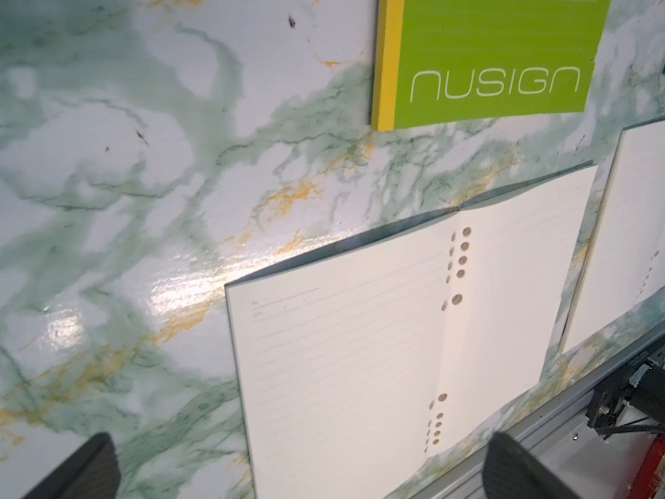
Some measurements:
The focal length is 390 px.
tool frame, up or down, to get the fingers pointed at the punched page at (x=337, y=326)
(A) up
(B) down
B
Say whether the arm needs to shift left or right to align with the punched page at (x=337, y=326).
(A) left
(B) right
B
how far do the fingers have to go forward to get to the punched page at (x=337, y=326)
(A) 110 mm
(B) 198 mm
A
